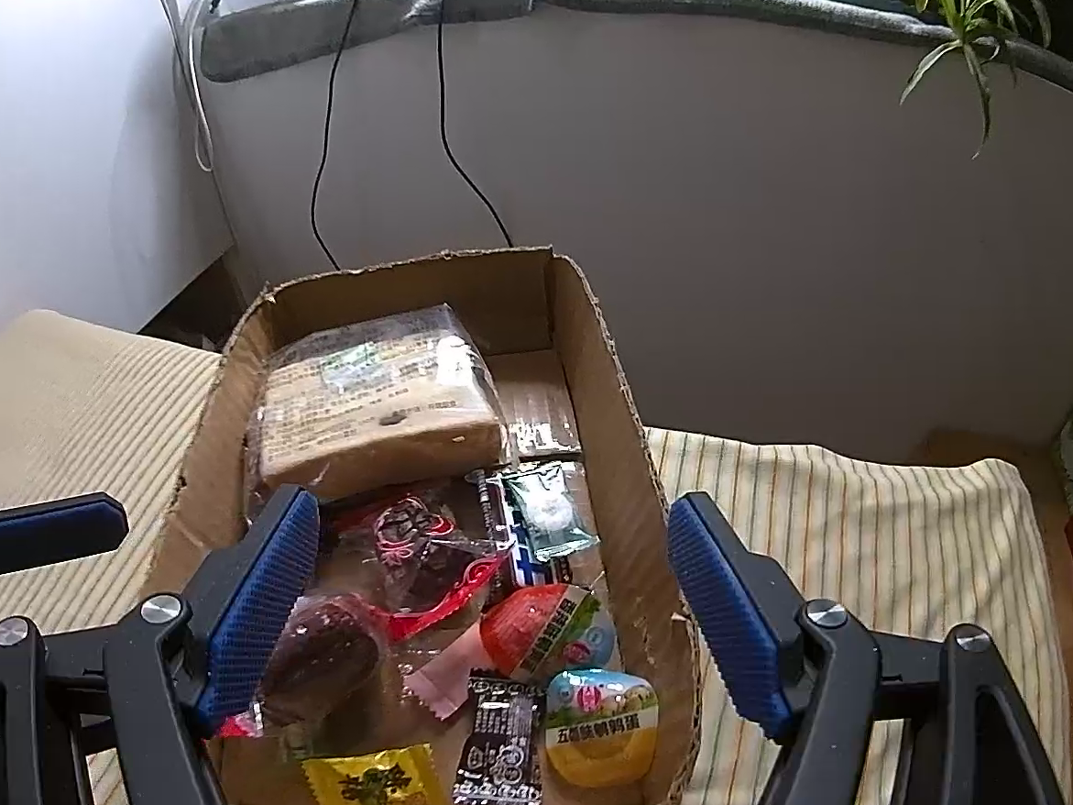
How wide should I open the fingers to get around the wrapped loaf cake in mm? A rough figure will do. Just the number.
111

Which is the more faraway one, the open cardboard box or the yellow candy?
open cardboard box

When you look at this photo, can you tell me which of the two, the striped cloth or the black sachet, is positioned farther away from the camera that took it?
striped cloth

